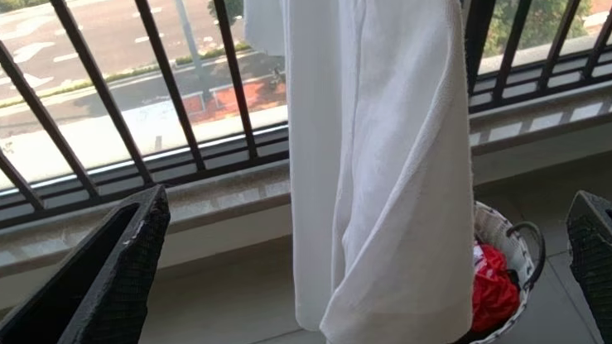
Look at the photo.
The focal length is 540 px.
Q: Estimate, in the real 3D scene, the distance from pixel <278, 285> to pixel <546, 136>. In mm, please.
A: 838 millimetres
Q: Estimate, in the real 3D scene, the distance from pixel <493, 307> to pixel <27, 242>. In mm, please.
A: 1106 millimetres
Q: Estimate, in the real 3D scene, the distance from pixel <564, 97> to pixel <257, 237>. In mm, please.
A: 936 millimetres
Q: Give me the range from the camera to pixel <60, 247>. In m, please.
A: 1.315 metres
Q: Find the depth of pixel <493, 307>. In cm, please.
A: 103.2 centimetres
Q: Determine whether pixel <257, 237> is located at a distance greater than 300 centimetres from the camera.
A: No
